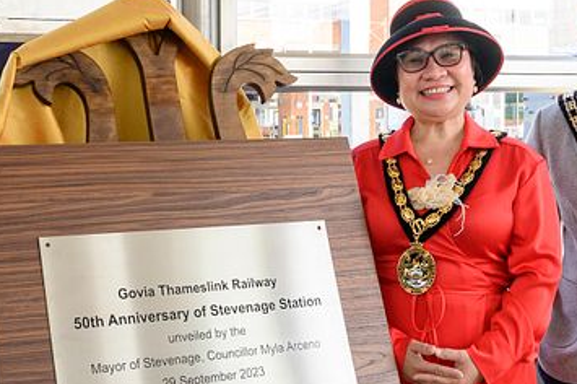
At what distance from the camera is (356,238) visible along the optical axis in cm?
182

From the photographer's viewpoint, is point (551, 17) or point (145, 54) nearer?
point (145, 54)

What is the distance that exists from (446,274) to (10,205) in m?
0.88

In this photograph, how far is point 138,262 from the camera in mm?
1611

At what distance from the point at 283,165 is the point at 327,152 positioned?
103 millimetres

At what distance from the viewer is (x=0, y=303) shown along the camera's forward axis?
4.92 ft

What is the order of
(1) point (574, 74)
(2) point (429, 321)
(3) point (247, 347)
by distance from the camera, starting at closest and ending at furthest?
(3) point (247, 347) → (2) point (429, 321) → (1) point (574, 74)

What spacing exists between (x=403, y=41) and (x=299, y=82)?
2.63ft

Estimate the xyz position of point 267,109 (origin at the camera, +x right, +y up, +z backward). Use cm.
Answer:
(-6, 23, -283)

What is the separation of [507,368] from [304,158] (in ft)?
1.90

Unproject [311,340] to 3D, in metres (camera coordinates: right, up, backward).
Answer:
(0.04, -0.26, -1.71)

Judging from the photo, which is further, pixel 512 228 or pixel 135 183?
pixel 512 228

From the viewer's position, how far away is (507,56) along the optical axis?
122 inches

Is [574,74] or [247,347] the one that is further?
[574,74]

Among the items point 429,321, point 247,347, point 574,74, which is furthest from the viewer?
point 574,74

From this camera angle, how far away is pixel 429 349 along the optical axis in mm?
1917

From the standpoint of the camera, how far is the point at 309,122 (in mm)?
2872

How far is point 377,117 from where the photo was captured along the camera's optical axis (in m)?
2.96

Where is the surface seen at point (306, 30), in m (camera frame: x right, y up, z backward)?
(0.05, 0.45, -2.82)

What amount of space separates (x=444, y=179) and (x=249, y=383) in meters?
0.64

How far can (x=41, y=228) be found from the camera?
156 centimetres

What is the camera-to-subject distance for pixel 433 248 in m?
2.00

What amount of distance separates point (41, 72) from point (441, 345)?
0.93 m
